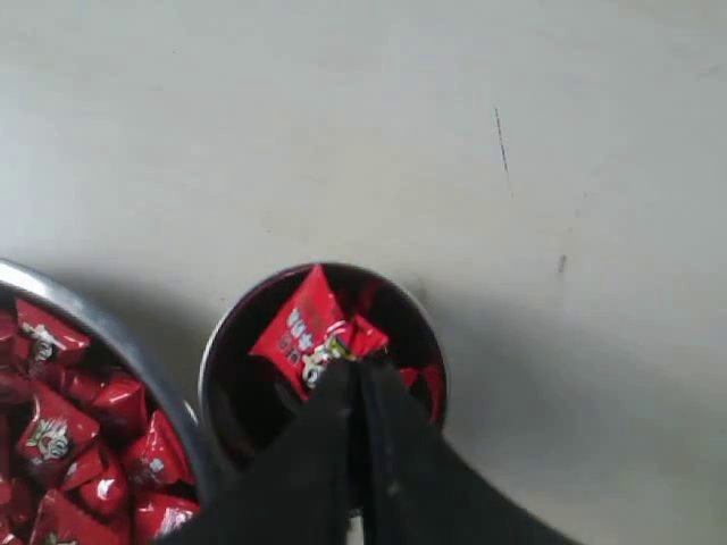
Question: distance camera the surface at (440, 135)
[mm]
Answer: Roughly 236 mm.

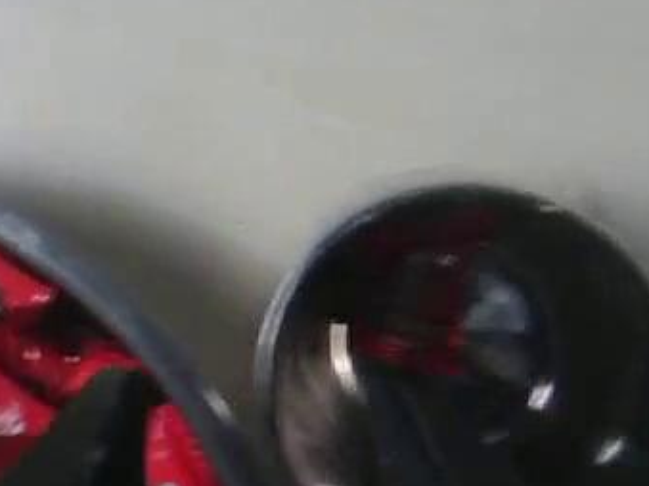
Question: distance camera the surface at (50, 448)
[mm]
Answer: Roughly 93 mm.

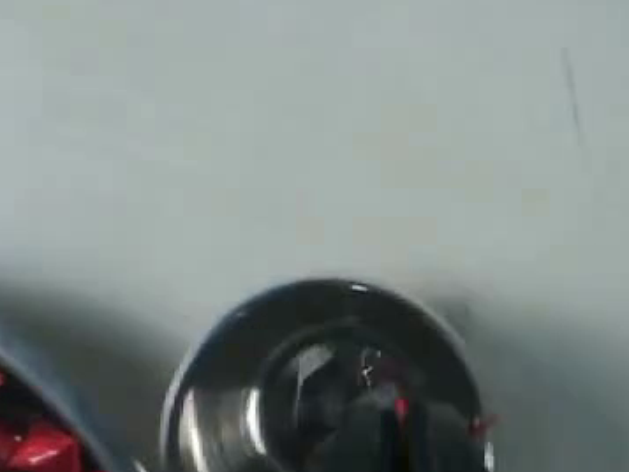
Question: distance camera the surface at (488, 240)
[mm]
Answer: Roughly 253 mm.

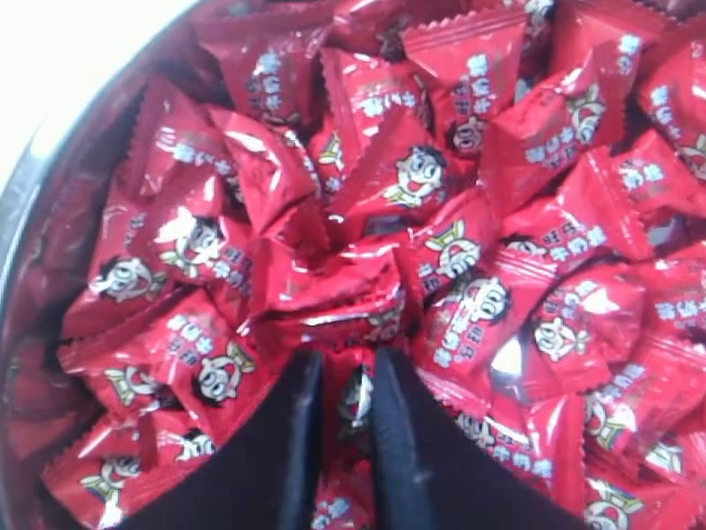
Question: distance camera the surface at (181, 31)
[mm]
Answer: Roughly 125 mm.

